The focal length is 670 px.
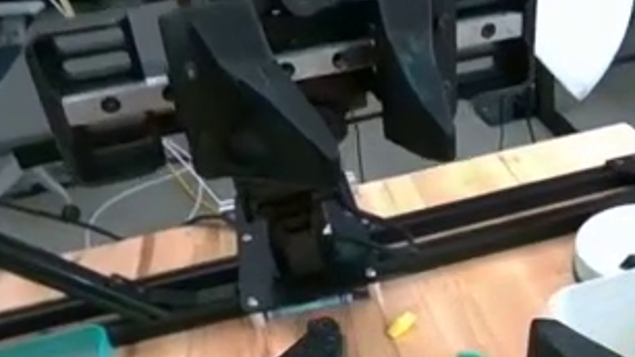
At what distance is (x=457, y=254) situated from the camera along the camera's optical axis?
0.611 m

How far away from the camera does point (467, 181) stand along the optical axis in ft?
2.389

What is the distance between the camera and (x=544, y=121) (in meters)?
2.641

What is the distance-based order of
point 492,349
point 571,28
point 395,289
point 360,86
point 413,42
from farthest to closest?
point 395,289
point 492,349
point 571,28
point 360,86
point 413,42

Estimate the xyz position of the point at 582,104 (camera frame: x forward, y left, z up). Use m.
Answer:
(2.691, -1.086, 0.302)

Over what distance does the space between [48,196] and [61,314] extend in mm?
2381

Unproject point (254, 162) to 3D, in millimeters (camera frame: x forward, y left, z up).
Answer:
(219, 19, 5)

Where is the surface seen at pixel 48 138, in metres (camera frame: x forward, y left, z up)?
(0.952, 0.359, 0.052)

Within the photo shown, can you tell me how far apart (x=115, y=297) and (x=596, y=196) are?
1.499 ft

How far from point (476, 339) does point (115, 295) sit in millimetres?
305

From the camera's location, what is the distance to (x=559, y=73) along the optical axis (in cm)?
43.2

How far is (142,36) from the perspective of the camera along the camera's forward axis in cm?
23.8

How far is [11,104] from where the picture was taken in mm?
1058

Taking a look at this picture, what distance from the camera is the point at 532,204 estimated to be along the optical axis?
2.144 ft

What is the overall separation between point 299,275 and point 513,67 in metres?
0.364

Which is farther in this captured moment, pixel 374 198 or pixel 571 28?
pixel 374 198

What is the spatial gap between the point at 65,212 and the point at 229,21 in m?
2.671

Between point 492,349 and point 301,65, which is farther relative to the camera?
point 492,349

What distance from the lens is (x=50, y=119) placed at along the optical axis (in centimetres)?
23.6

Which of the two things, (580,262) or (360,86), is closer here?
(360,86)

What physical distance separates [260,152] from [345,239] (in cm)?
39.8

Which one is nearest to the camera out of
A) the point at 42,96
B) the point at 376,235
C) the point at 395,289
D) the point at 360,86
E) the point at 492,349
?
the point at 42,96

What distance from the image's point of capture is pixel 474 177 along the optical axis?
73.0 cm
